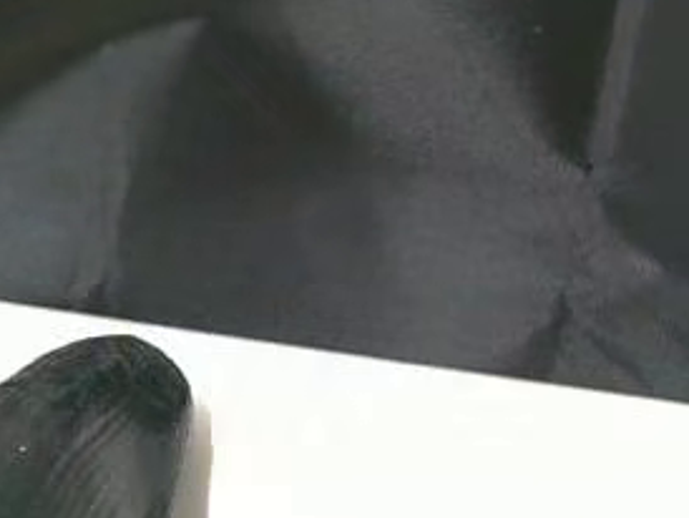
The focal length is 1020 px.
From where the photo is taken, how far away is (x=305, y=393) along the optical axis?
4.58 inches

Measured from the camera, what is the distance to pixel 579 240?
0.154 meters

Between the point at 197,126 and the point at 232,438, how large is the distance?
62 mm

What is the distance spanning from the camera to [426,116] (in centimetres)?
16.3

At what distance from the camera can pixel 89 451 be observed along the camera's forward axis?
0.263 feet

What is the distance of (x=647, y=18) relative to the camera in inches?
6.87

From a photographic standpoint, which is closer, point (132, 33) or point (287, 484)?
point (287, 484)

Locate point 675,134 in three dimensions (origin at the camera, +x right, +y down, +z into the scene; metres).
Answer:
(0.054, -0.020, 0.164)

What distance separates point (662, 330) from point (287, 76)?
0.231 ft

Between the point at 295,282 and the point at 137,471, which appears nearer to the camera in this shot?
the point at 137,471

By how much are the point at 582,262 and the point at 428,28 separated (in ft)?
0.163

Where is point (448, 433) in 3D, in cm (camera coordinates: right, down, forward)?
(1.2, 2.0, 11.6)

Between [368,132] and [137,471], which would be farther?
[368,132]

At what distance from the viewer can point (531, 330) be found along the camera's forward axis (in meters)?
0.147

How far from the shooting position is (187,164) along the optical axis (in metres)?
0.155

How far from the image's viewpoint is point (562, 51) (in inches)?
6.73

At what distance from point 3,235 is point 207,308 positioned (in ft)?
0.104

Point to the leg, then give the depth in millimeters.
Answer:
[398, 509], 113 millimeters
